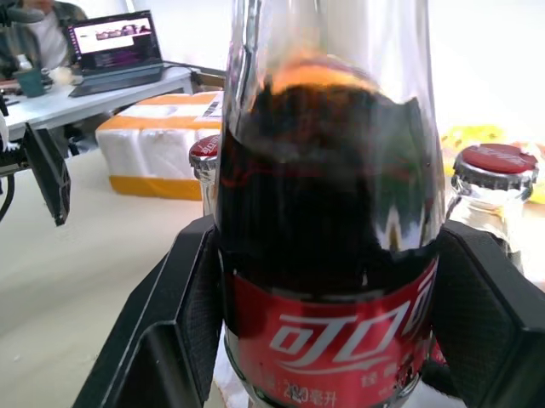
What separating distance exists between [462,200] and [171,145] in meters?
0.355

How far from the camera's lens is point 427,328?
7.2cm

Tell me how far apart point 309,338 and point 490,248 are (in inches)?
1.65

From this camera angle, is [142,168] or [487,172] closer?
[487,172]

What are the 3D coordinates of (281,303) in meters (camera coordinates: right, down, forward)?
(0.002, 0.018, 0.061)

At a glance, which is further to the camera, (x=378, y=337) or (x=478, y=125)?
(x=478, y=125)

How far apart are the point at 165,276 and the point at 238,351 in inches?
0.99

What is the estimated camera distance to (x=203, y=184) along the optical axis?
193 mm

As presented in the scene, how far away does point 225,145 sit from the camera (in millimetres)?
67

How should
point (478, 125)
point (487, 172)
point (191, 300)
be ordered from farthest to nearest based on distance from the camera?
point (478, 125) → point (487, 172) → point (191, 300)

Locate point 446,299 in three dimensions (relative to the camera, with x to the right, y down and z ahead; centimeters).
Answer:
(3.8, 2.1, 7.2)

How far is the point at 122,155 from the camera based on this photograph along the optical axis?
45.2cm

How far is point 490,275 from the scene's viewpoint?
0.203ft

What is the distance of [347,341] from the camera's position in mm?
61

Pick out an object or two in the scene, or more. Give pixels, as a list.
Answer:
- laptop (115, 43)

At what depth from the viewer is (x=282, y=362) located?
66 millimetres

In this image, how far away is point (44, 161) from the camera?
18.1 centimetres
